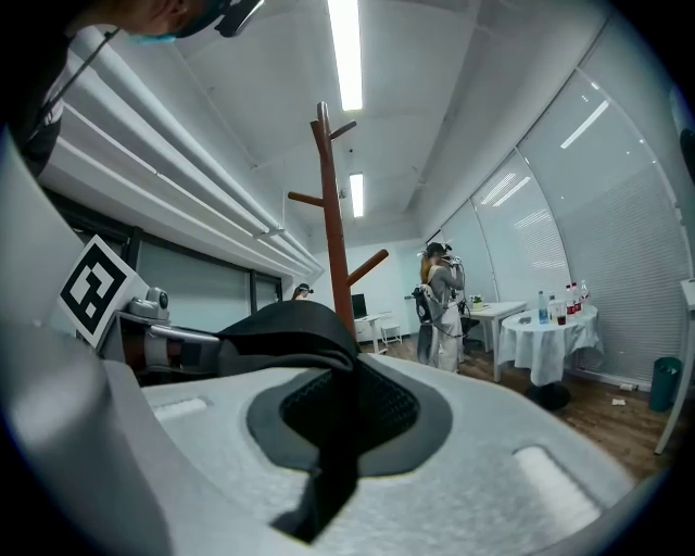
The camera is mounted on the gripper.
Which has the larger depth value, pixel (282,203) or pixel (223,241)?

Pixel (282,203)

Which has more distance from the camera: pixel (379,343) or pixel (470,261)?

Pixel (379,343)

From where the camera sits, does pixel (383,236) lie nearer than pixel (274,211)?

No

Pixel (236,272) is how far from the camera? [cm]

216 centimeters

